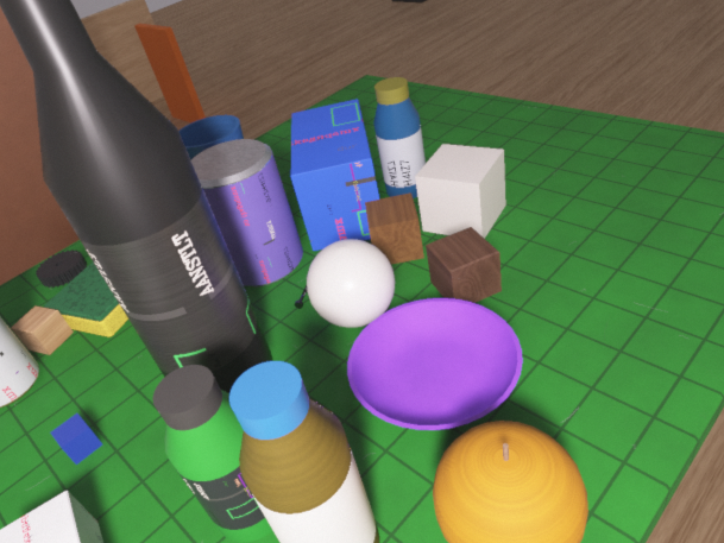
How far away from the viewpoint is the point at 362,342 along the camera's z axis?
1.319 ft

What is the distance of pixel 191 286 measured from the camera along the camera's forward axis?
34.1 cm

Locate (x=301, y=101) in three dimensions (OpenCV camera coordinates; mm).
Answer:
(-272, -762, 2582)

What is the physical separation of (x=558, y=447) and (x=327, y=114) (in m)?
0.402

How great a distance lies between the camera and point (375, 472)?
0.344 metres

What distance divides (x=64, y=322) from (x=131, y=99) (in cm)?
27.9

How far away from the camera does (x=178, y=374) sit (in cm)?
28.3

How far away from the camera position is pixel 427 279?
18.60 inches

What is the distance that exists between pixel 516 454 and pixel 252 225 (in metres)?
0.285

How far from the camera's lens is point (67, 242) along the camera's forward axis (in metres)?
1.796

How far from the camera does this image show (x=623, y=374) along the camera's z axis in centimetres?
36.5

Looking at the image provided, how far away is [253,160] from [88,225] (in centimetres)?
17.0

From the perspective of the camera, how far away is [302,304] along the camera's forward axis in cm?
47.1

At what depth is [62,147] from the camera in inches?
11.24

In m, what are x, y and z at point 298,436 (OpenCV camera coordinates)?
(-0.026, 0.067, 0.233)

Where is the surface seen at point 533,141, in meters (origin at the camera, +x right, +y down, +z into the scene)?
(0.183, -0.138, 0.615)
